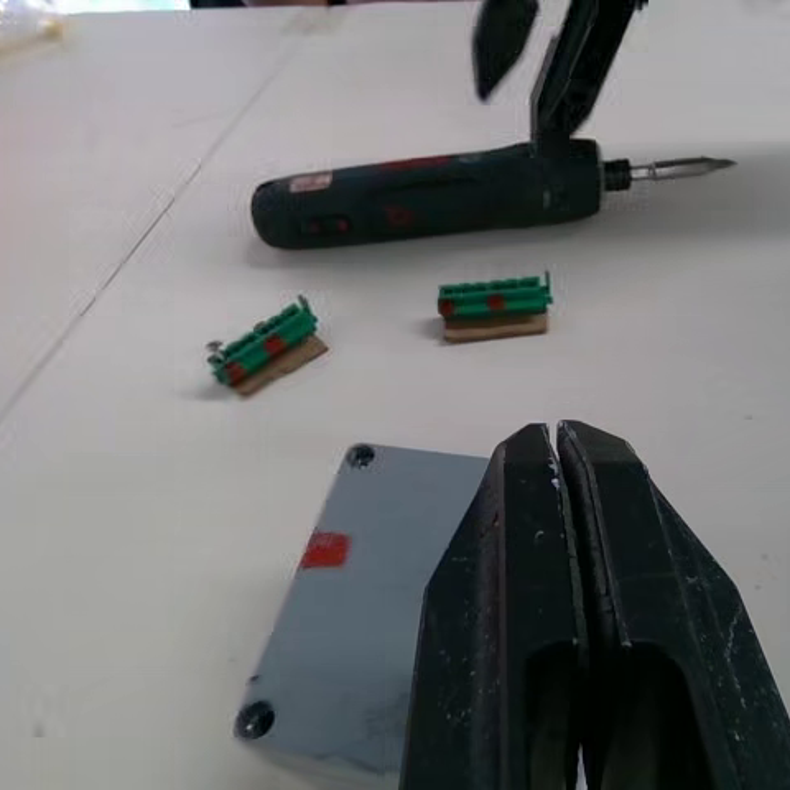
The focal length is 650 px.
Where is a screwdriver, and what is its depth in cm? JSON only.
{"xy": [525, 185], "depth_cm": 29.9}
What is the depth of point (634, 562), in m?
0.064
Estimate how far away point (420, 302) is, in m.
0.292
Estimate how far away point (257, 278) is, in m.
0.315
